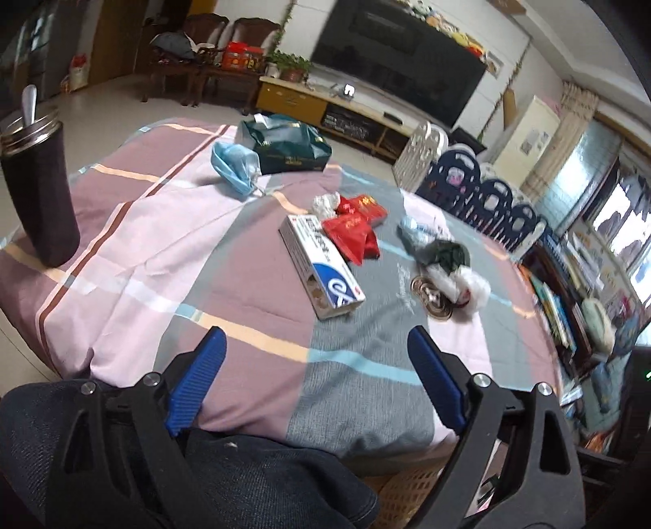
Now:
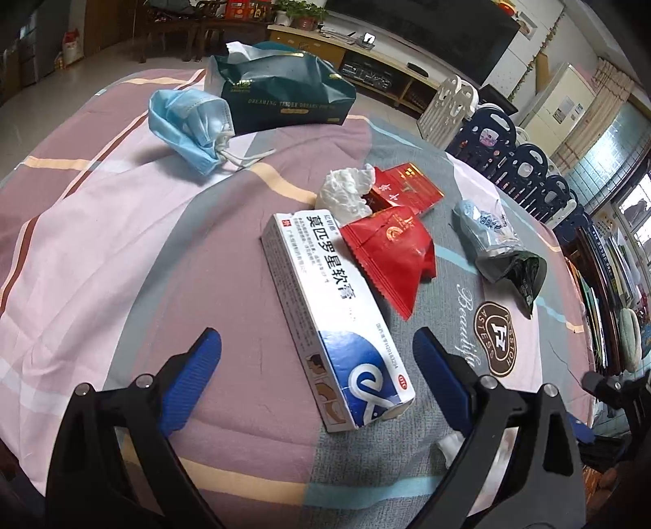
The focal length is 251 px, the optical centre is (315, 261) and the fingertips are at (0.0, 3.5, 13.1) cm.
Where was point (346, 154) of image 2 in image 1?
[324, 189]
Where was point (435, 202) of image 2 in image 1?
[382, 217]
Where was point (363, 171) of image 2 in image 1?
[334, 195]
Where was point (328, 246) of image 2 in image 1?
[315, 231]
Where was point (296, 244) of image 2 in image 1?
[300, 228]
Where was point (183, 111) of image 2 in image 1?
[234, 158]
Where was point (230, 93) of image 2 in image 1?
[257, 149]
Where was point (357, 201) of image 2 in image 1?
[330, 212]
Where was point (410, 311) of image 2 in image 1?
[360, 263]
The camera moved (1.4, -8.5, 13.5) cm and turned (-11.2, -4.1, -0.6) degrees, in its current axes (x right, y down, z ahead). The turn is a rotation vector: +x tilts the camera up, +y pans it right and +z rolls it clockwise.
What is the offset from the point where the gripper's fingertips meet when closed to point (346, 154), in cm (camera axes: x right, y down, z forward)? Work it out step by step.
Same point in image 1: (324, 189)
Lens distortion: too large to triangulate
Depth by eye ≈ 24.3 cm
Right of the camera ≈ 3.2 cm
Down from the camera ≈ -11.2 cm
Offset = (right, down, depth) − fingertips = (3.2, -11.2, 24.3) − (0.0, 3.5, 13.1) = (3.2, -14.7, 11.2) cm
If I closed now, would that point be between the fingertips? no
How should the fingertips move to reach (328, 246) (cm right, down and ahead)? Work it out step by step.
Same point in image 1: (315, 231)
Lens distortion: small
With the camera's turn undone = (315, 231) rotated by (11.2, 4.1, 0.6) degrees = (334, 179)
Shift in y = 179 − 246 = -67 px
Pixels from centre = 179 − 261 = -82 px
Depth = (focal length × move down − pixels from centre × move ahead) / shift = (251 × (-8.5) − (-82) × 13.5) / (-67) = (-2133.5 − (-1107)) / (-67) = -1026.5 / (-67) = 15.3 cm
Right of the camera = (x − centre x) × depth / focal length = (328 − 315) × 15.3 / 251 = 0.8 cm
Down from the camera = (y − centre y) × depth / focal length = (246 − 261) × 15.3 / 251 = -0.9 cm
Offset = (right, down, depth) − fingertips = (0.8, -0.9, 15.3) − (0.0, 3.5, 13.1) = (0.8, -4.4, 2.2) cm
If I closed now, would that point be between the fingertips? no
